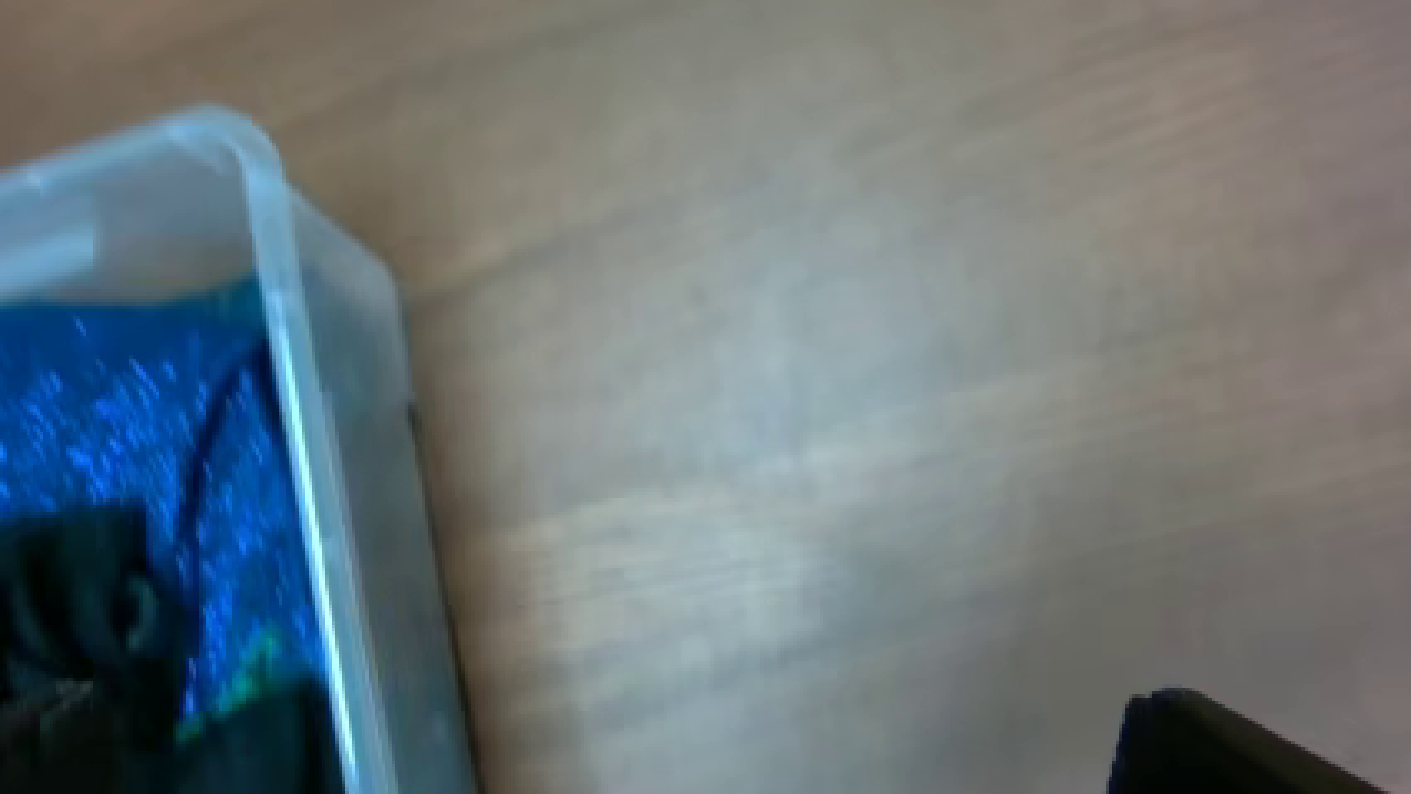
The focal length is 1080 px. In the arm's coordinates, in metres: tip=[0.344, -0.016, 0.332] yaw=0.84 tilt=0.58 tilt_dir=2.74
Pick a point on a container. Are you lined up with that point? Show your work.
Container: pixel (154, 214)
Where the gripper would land: (797, 535)
Offset right in the image ≈ -0.237 m
Offset up in the image ≈ 0.121 m
Image right, in the arm's axes = (cos(yaw), sin(yaw)) = (cos(0.84), sin(0.84)) = (0.667, 0.745)
Image up, in the arm's axes = (-sin(yaw), cos(yaw)) = (-0.745, 0.667)
Move = offset right × image right + offset up × image up = -0.237 × (0.667, 0.745) + 0.121 × (-0.745, 0.667) = (-0.248, -0.096) m
Target = tip + move = (0.344, -0.016) + (-0.248, -0.096) = (0.096, -0.112) m
Distance to move = √((-0.248)² + (-0.096)²) = 0.266 m
Lined up (within 0.02 m)? 0.266 ≥ 0.02, so no
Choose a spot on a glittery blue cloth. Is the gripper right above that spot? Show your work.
Glittery blue cloth: pixel (21, 413)
Where the gripper would land: (797, 535)
Offset right in the image ≈ -0.265 m
Offset up in the image ≈ 0.043 m
Image right, in the arm's axes = (cos(yaw), sin(yaw)) = (cos(0.84), sin(0.84)) = (0.667, 0.745)
Image up, in the arm's axes = (-sin(yaw), cos(yaw)) = (-0.745, 0.667)
Move = offset right × image right + offset up × image up = -0.265 × (0.667, 0.745) + 0.043 × (-0.745, 0.667) = (-0.209, -0.169) m
Target = tip + move = (0.344, -0.016) + (-0.209, -0.169) = (0.135, -0.185) m
Distance to move = √((-0.209)² + (-0.169)²) = 0.269 m
Lined up (within 0.02 m)? 0.269 ≥ 0.02, so no
